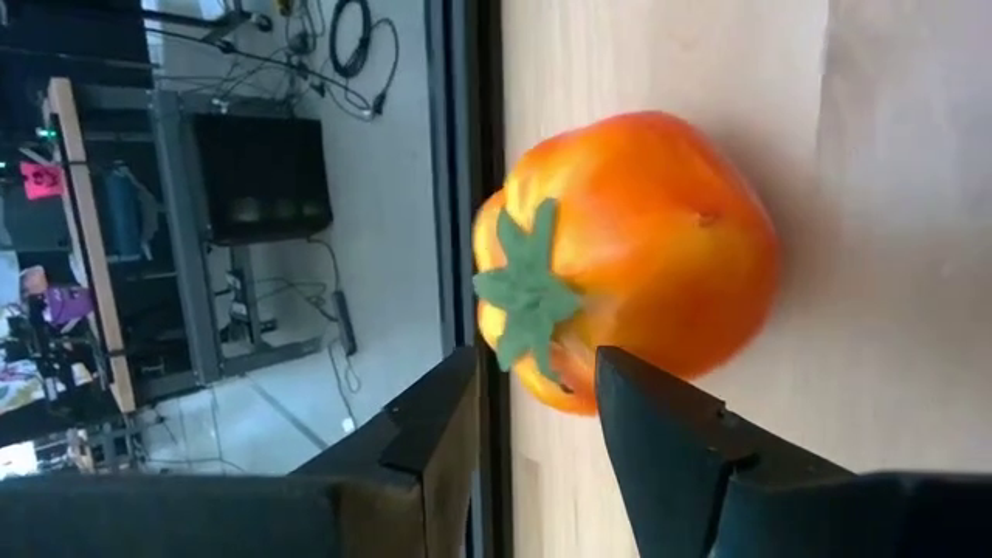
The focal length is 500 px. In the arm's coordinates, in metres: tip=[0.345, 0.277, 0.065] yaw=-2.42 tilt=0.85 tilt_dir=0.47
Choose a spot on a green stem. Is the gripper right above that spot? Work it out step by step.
Green stem: pixel (530, 292)
Spot straight below the gripper: (567, 364)
Error right in the image ≈ -0.009 m
Error up in the image ≈ 0.015 m
Image right, in the arm's axes = (cos(yaw), sin(yaw)) = (cos(-2.42), sin(-2.42)) = (-0.751, -0.661)
Image up, in the arm's axes = (-sin(yaw), cos(yaw)) = (0.661, -0.751)
Move = error right × image right + error up × image up = -0.009 × (-0.751, -0.661) + 0.015 × (0.661, -0.751) = (0.017, -0.005) m
New position = tip + move = (0.345, 0.277) + (0.017, -0.005) = (0.362, 0.272) m
Length of the move = √(0.017² + (-0.005)²) = 0.018 m
Lined up (within 0.02 m)? 0.018 < 0.02, so yes
